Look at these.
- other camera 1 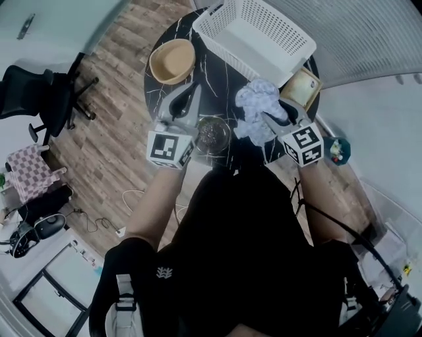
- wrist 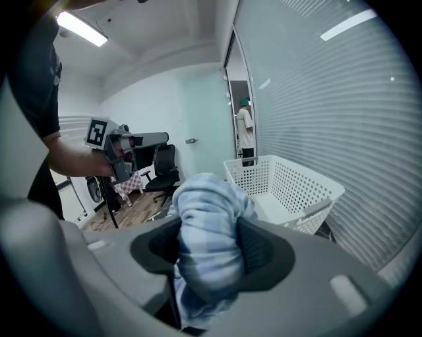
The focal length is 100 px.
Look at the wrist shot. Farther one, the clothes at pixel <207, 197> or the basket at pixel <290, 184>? the basket
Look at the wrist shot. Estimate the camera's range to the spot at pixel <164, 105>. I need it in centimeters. 162 cm
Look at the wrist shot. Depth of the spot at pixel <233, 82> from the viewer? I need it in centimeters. 158 cm
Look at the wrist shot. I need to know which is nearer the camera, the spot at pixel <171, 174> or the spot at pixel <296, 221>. the spot at pixel <296, 221>
